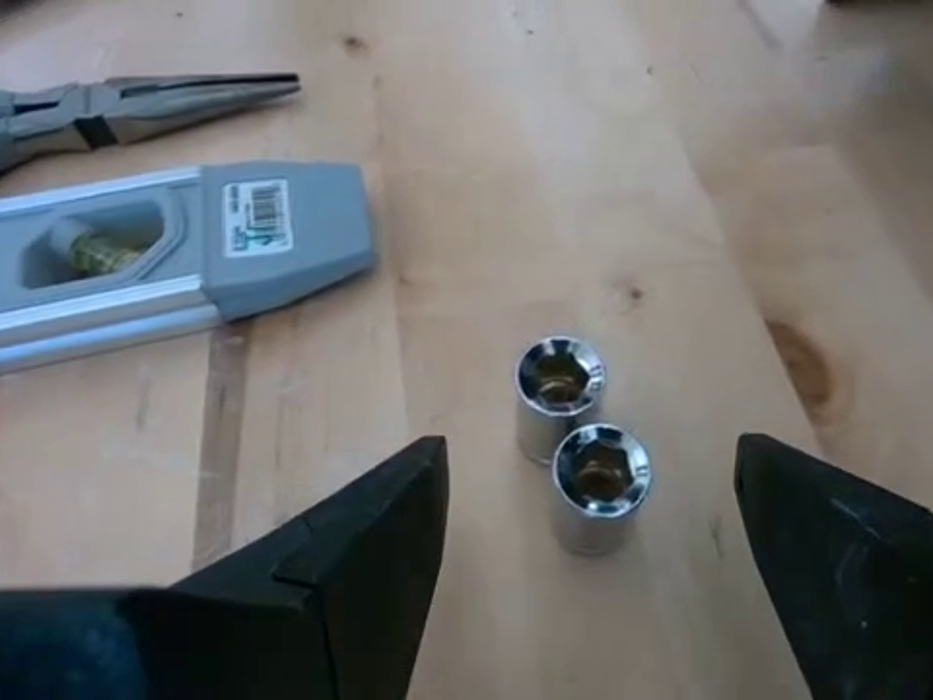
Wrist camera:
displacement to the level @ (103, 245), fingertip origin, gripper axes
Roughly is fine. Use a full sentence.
Relative to the jaws and in their own frame, the level @ (103, 245) is 11 cm to the left, 3 cm up and 5 cm forward.
